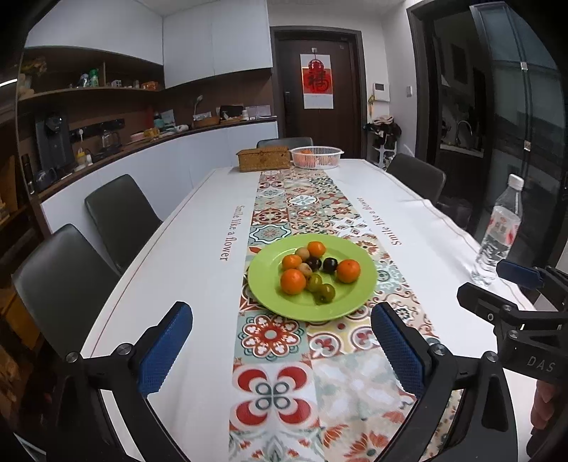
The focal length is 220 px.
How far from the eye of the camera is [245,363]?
246mm

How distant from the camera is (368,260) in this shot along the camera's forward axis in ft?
1.216

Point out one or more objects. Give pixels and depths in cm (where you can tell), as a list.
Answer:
- clear water bottle [499,233]
- patterned tile runner [284,199]: 68.8 cm
- red-and-white poster [317,81]: 189.1 cm
- white basket [317,156]: 94.2 cm

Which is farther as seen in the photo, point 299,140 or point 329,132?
point 329,132

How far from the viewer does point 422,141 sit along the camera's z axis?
1.508 metres

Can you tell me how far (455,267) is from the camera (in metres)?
0.352

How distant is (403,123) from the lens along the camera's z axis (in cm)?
168.5

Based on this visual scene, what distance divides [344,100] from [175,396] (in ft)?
8.754

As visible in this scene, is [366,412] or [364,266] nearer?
[366,412]

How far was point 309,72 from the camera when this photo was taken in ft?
6.017

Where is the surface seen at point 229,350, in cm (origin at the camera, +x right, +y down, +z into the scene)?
(-7.0, 14.7, 26.4)

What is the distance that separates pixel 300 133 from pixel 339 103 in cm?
58.9

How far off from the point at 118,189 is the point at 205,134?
45.63 inches

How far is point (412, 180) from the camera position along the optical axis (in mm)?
735

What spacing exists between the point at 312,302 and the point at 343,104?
8.047 ft

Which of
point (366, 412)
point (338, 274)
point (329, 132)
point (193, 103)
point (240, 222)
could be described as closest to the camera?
point (366, 412)

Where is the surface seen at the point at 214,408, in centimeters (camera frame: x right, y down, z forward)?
(-7.9, 19.5, 19.2)

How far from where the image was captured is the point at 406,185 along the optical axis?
76.7cm
